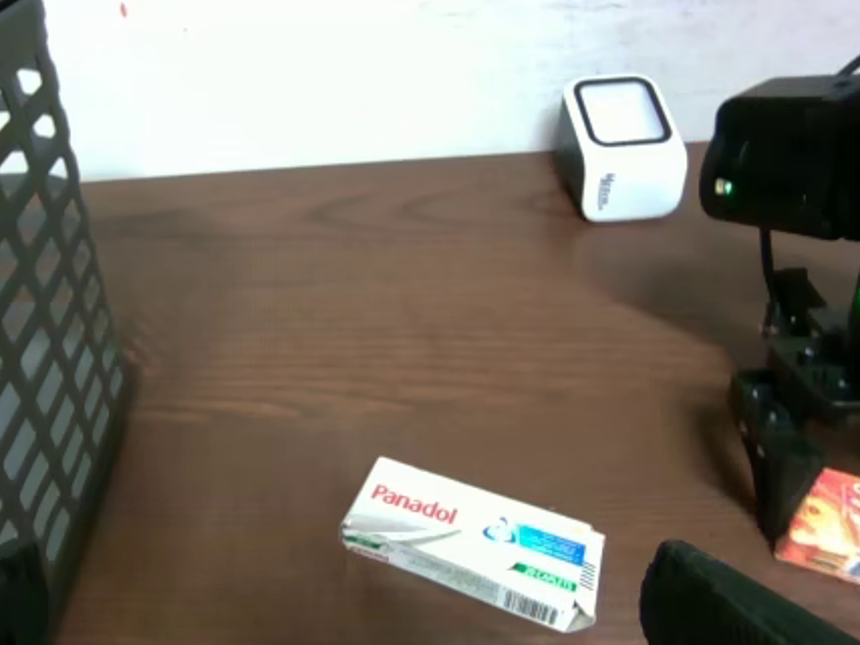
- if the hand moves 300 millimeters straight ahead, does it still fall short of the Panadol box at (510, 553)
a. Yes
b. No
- b
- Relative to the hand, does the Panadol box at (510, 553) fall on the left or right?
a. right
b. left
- a
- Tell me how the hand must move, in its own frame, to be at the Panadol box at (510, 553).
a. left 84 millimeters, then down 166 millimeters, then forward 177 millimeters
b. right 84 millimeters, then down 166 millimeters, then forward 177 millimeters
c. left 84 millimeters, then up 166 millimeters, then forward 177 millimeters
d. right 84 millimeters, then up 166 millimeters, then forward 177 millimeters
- b
